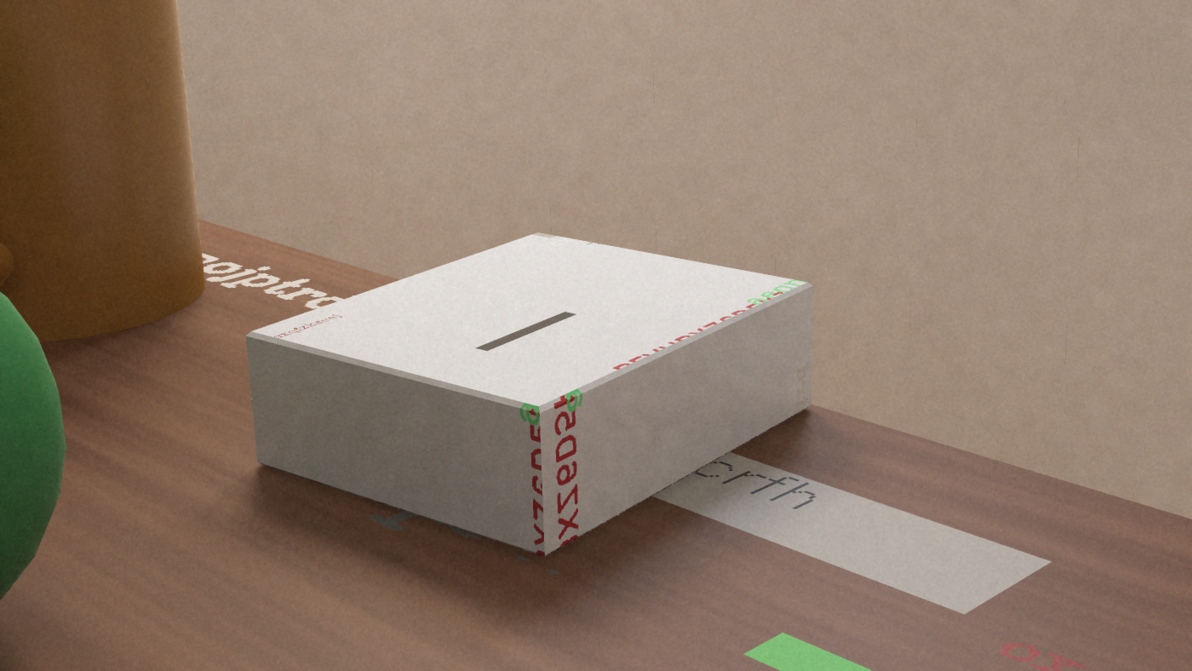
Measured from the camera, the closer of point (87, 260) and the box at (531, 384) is the box at (531, 384).
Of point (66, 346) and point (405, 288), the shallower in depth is point (405, 288).
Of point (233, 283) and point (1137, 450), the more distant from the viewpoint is point (1137, 450).
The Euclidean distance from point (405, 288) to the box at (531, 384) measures 6.4 centimetres.
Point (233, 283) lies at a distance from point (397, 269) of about 43.0 centimetres.
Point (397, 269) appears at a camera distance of 87.6 centimetres.
